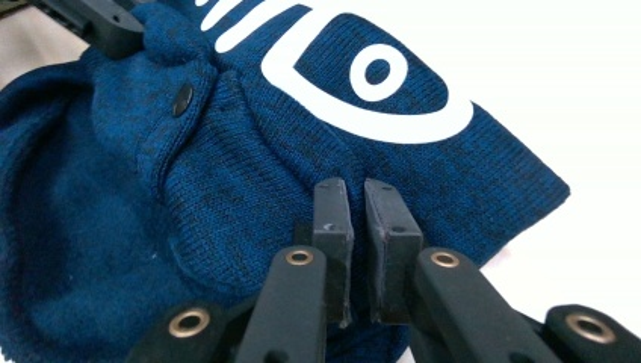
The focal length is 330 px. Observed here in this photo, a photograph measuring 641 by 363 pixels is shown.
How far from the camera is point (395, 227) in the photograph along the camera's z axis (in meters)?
0.07

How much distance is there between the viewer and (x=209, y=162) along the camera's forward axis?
0.347ft

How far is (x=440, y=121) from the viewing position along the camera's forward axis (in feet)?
0.34

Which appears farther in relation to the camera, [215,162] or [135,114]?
[135,114]

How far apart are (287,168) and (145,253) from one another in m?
0.06

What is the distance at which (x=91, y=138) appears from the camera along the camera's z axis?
15.7 centimetres

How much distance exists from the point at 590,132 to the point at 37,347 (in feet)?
0.79

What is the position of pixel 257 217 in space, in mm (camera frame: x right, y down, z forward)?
(-18, 11, 96)

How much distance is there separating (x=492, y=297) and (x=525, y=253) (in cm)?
9.6

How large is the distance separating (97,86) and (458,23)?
8.07 inches

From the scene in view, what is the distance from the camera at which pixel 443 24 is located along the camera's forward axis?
0.21 m

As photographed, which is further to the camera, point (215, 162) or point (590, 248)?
point (590, 248)

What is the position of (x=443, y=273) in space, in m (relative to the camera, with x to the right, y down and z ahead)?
(0.023, 0.017, 0.061)

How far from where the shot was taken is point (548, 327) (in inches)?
2.08

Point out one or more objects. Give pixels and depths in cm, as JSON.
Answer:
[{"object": "hat", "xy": [242, 159], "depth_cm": 10.5}]

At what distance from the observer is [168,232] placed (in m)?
0.11

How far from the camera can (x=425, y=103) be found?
4.24 inches

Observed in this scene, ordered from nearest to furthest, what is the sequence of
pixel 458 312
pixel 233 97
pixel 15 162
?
1. pixel 458 312
2. pixel 233 97
3. pixel 15 162
